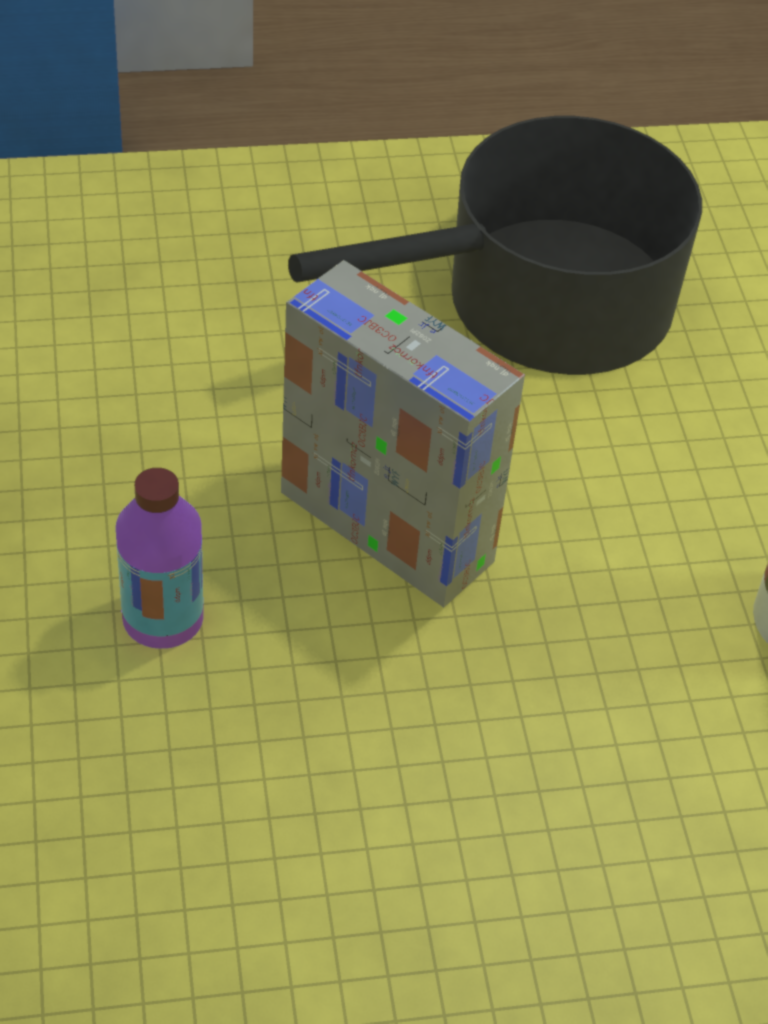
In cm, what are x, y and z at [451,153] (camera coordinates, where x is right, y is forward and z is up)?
(6.3, 176.7, 33.2)

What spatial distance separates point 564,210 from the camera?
5.579 ft

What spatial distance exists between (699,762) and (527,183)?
1.890 ft

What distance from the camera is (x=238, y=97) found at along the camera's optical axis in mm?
2931

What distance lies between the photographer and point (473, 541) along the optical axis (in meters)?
1.39

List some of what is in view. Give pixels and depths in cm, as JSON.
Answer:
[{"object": "pot", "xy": [562, 221], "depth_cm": 170.8}, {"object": "box", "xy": [396, 430], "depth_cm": 132.9}]

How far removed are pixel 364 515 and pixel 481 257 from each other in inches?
10.20

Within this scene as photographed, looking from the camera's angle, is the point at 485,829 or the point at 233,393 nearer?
the point at 485,829

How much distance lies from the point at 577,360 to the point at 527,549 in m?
0.20

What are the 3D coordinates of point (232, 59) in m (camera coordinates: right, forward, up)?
(-0.235, 2.961, 0.702)

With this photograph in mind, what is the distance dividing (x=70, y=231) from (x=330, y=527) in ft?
1.32

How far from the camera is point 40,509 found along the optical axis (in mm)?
1460

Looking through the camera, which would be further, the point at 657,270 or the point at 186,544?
the point at 657,270

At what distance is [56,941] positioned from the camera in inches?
48.27

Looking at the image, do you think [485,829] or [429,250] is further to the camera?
[429,250]

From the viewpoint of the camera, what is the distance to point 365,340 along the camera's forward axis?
130.9 cm

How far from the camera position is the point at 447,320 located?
5.320ft

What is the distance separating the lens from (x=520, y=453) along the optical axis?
5.009 ft
